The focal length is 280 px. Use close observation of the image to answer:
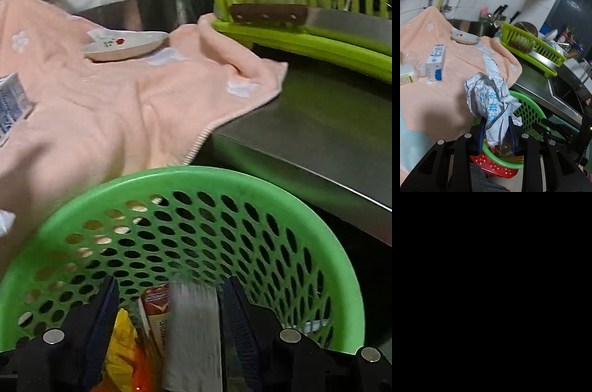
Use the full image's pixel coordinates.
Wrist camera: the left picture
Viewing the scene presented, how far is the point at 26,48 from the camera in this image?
0.462 m

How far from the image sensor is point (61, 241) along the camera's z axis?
0.241 m

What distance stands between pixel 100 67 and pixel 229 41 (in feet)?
0.789

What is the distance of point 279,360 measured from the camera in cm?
6.9

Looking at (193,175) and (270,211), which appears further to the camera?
(193,175)

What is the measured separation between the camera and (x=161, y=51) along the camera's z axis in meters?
0.495

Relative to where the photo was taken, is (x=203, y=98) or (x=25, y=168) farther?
(x=203, y=98)

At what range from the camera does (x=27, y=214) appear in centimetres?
21.5

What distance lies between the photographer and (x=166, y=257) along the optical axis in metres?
0.325

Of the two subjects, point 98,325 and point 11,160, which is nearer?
point 98,325

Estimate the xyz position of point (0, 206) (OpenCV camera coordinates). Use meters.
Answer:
(-0.169, 0.007, 0.204)

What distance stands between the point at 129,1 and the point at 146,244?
632 millimetres

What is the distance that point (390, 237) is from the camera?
0.180m

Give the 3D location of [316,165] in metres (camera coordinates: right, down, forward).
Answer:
(0.098, -0.026, 0.215)

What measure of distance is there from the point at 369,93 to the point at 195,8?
45.9 centimetres

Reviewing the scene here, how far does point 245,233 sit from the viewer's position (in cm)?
27.5

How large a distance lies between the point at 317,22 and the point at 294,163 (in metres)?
0.227
